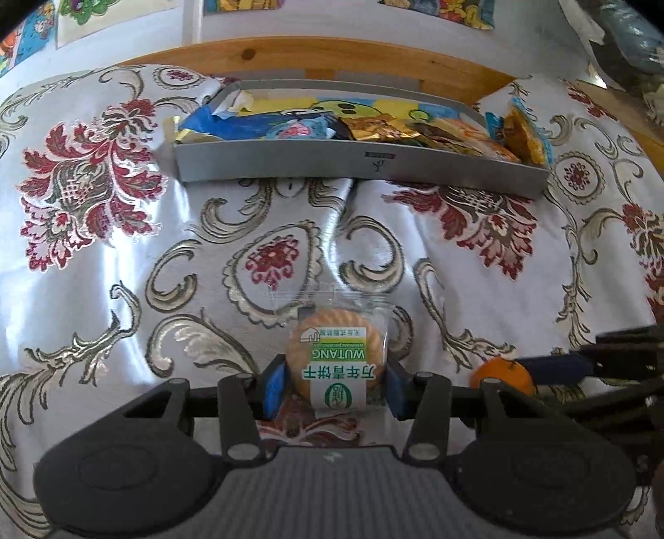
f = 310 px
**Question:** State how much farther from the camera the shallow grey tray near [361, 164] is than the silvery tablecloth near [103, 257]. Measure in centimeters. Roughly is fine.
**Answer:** 7

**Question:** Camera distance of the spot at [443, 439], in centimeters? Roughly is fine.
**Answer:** 6

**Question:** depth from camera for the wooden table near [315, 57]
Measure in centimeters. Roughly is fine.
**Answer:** 36

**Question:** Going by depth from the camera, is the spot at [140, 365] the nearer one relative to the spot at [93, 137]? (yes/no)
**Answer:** Yes

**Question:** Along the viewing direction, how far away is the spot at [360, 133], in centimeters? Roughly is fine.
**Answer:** 24

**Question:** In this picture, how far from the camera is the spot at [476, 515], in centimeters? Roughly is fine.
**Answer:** 4

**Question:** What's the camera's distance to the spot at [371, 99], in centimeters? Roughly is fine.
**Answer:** 40

